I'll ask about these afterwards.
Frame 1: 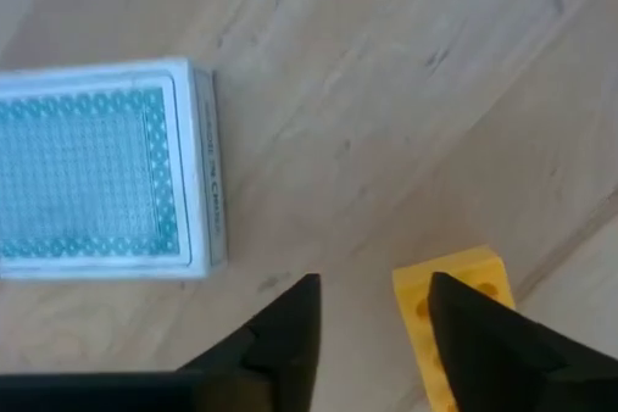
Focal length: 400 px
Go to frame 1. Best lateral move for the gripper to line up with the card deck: left.
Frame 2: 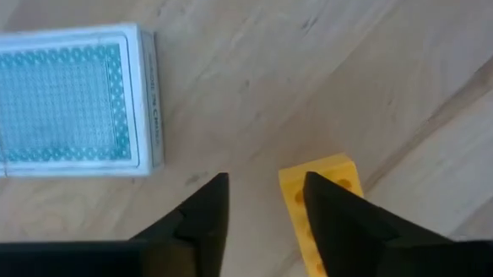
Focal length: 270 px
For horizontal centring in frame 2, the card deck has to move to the right.
